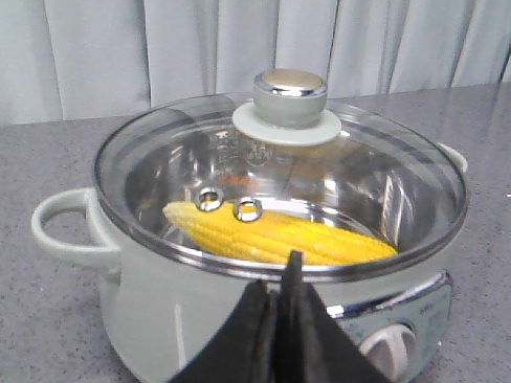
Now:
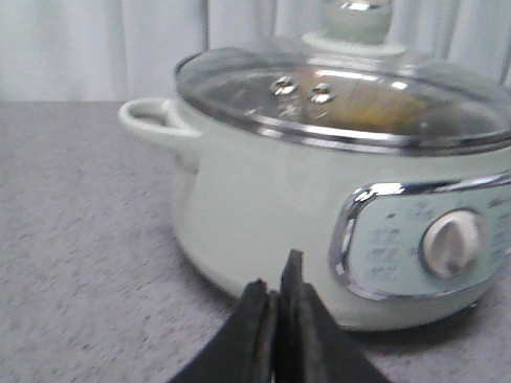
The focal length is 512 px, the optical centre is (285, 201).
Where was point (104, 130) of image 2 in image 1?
[33, 166]
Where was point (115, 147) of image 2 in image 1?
[45, 189]
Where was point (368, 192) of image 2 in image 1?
hidden
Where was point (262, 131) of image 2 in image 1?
[183, 259]
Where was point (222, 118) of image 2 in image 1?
[139, 243]
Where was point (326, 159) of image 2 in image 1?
hidden
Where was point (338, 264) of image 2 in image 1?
out of view
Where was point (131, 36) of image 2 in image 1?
[56, 54]
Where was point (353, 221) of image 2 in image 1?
hidden
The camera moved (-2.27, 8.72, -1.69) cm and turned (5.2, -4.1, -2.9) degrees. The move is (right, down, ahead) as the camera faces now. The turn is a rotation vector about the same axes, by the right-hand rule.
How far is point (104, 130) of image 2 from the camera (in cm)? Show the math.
Match in image 1: (33, 166)
Lens distortion: small
Without the rotation = (33, 166) rotated by (-5.2, 4.1, 2.9) degrees = (79, 202)
Shift in y = 202 − 130 = 72 px
Pixels from centre = 202 − 201 = 1 px
Depth = (focal length × move down − pixels from centre × move ahead) ÷ shift = (512 × 8.72 − 1 × (-1.69)) ÷ 72 = (4464.64 − (-1.69)) ÷ 72 = 4466.33 ÷ 72 = 62.0 cm
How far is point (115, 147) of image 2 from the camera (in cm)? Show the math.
Match in image 1: (45, 189)
Lens distortion: small
Without the rotation = (45, 189) rotated by (-5.2, 4.1, 2.9) degrees = (88, 224)
Shift in y = 224 − 147 = 77 px
Pixels from centre = 224 − 201 = 23 px
Depth = (focal length × move down − pixels from centre × move ahead) ÷ shift = (512 × 8.72 − 23 × (-1.69)) ÷ 77 = (4464.64 − (-38.87)) ÷ 77 = 4503.51 ÷ 77 = 58.5 cm
